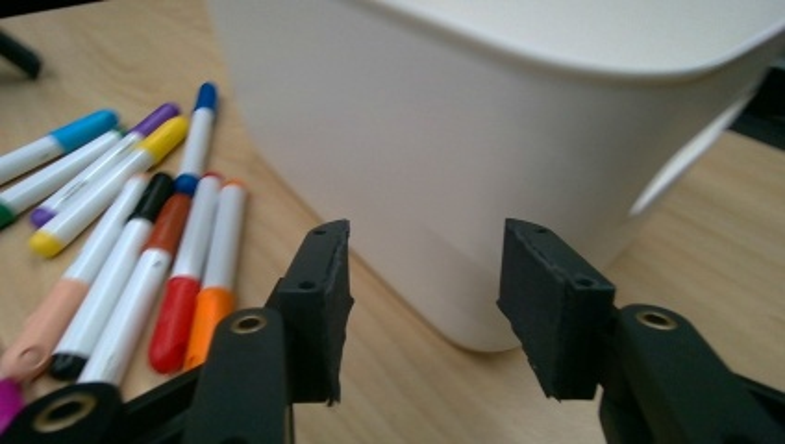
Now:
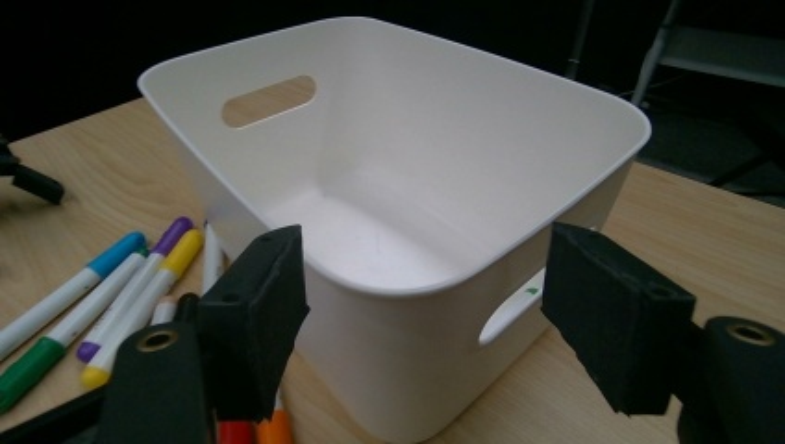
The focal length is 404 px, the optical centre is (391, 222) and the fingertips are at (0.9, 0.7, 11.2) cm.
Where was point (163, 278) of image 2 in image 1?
[139, 157]
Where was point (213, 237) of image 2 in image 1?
[201, 123]
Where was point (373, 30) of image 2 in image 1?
out of view
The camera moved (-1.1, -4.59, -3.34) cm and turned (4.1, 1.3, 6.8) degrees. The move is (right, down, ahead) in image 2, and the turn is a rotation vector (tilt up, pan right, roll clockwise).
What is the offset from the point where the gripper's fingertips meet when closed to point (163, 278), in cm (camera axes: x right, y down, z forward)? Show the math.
In image 1: (139, 157)
Lens distortion: small
With the camera's turn undone = (139, 157) rotated by (-4.1, -1.3, -6.8) degrees = (123, 217)
Parallax in y = 217 - 278 = -61 px
Pixels from centre = 217 - 222 = -5 px
Depth = (focal length · move down - pixels from centre · move ahead) / parallax = (404 · (-4.59) - (-5) · (-3.34)) / (-61) = (-1854.36 - 16.7) / (-61) = -1871.06 / (-61) = 30.7 cm
Right of the camera ≈ -17.5 cm
Down from the camera ≈ 4.3 cm
From the fingertips = (right, down, depth) - fingertips = (-17.5, 4.3, 30.7) - (0.9, 0.7, 11.2) = (-18.4, 3.6, 19.5) cm
Would closing now pinch that exact spot? no
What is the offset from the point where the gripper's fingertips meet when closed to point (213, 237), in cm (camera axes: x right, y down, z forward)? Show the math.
In image 1: (201, 123)
Lens distortion: small
With the camera's turn undone = (201, 123) rotated by (-4.1, -1.3, -6.8) degrees = (184, 176)
Parallax in y = 176 - 237 = -61 px
Pixels from centre = 176 - 222 = -46 px
Depth = (focal length · move down - pixels from centre · move ahead) / parallax = (404 · (-4.59) - (-46) · (-3.34)) / (-61) = (-1854.36 - 153.64) / (-61) = -2008 / (-61) = 32.9 cm
Right of the camera = (x - centre x) · depth / focal length = (213 - 391) · 32.9 / 404 = -14.5 cm
Down from the camera = (y - centre y) · depth / focal length = (237 - 222) · 32.9 / 404 = 1.2 cm
From the fingertips = (right, down, depth) - fingertips = (-14.5, 1.2, 32.9) - (0.9, 0.7, 11.2) = (-15.4, 0.5, 21.7) cm
Would closing now pinch that exact spot? no
